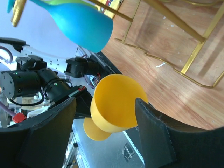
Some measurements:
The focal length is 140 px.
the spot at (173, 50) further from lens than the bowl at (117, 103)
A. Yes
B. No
A
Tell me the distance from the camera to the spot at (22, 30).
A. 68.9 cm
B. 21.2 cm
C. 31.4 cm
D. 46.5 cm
A
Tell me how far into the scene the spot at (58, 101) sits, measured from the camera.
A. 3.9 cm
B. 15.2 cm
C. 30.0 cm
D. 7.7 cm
C
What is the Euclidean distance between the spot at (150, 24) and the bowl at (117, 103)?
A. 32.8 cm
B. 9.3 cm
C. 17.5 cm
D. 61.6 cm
A
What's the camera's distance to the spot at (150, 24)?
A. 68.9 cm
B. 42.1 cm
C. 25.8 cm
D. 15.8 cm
B
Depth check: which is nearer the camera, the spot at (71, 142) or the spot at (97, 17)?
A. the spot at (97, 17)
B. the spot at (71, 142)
A
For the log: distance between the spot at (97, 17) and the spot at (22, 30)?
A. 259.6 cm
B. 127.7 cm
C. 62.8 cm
C
